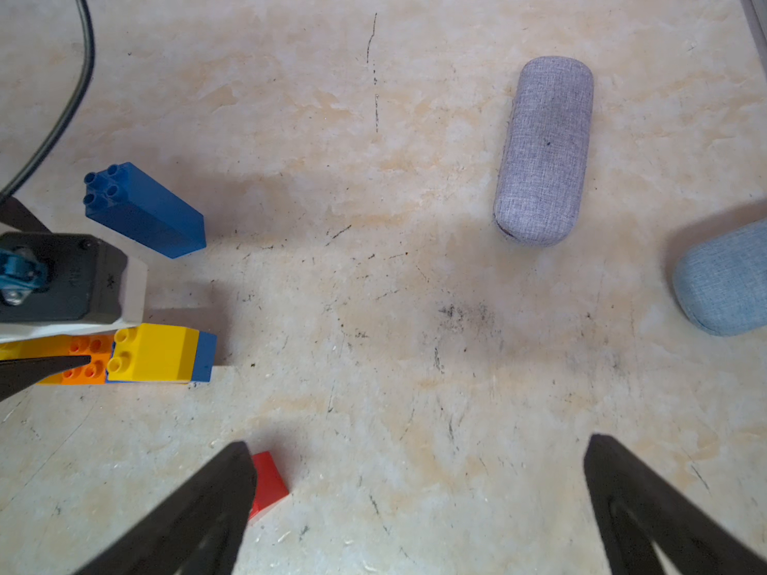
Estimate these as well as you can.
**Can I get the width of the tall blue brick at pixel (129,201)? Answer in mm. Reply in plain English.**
About 44mm, judging by the image.

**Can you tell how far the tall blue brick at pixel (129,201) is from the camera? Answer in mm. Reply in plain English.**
Maybe 238mm.

